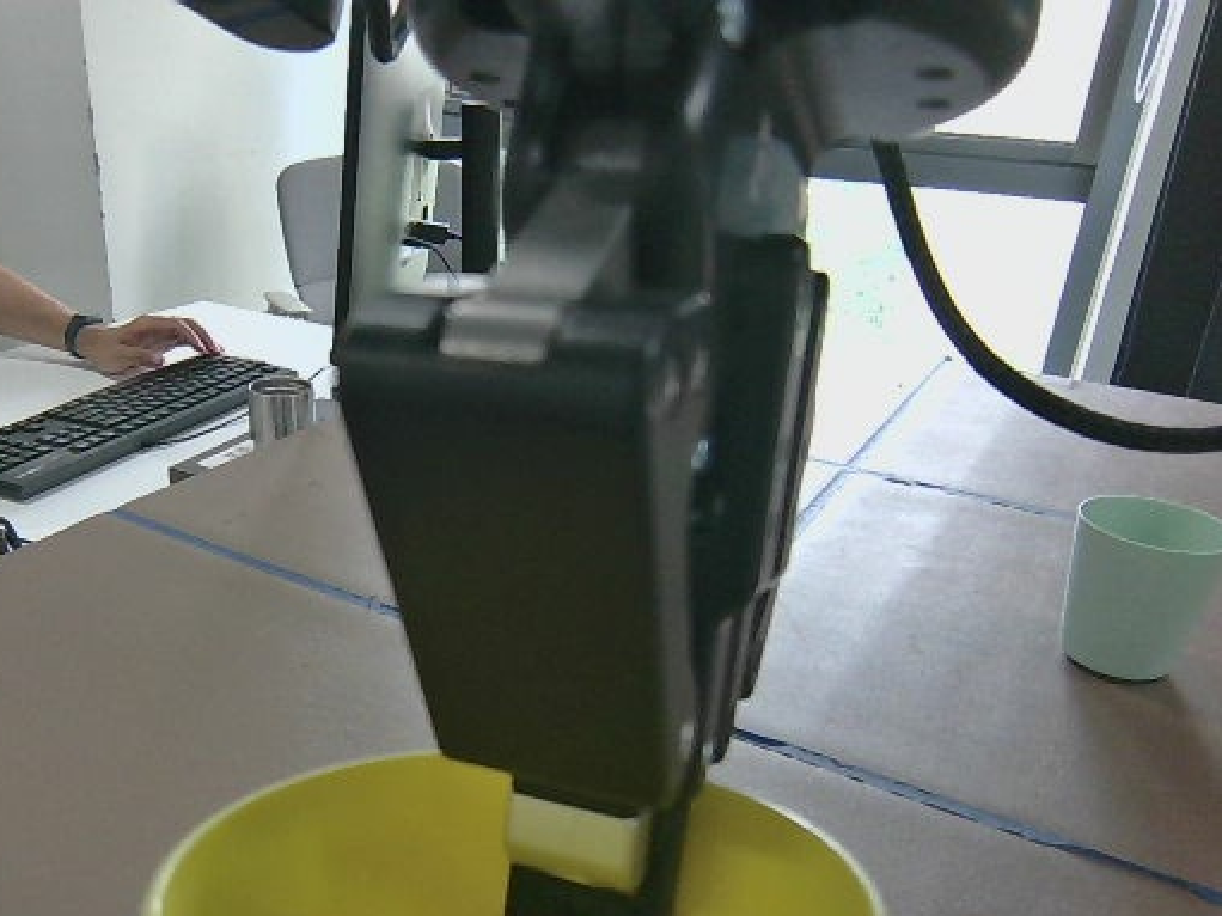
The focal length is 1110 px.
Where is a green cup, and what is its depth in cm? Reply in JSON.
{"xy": [1149, 556], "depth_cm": 56.5}
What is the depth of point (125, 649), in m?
0.604
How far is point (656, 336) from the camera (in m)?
0.142
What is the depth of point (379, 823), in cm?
22.9
